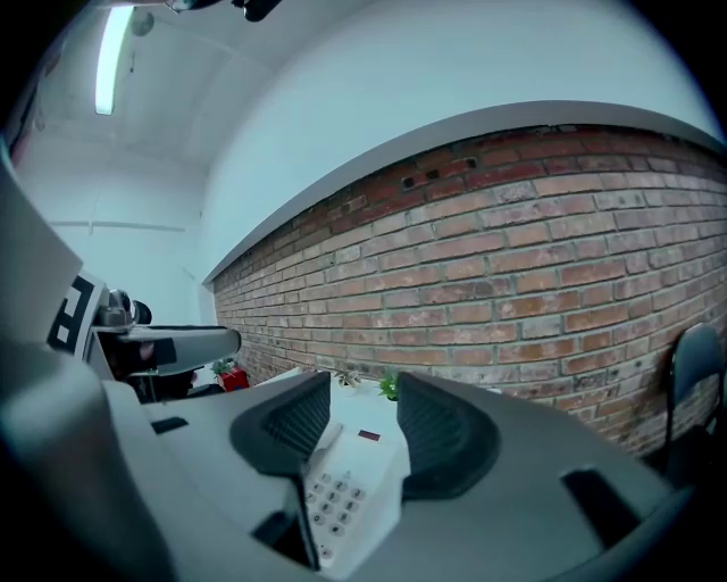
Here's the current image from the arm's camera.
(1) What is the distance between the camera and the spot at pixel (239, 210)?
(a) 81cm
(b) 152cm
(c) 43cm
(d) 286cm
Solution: a
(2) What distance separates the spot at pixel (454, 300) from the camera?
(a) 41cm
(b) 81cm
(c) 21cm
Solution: a
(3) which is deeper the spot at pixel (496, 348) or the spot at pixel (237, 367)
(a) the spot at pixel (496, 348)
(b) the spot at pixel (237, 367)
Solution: b
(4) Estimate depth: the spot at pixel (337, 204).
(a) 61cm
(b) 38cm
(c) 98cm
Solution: a
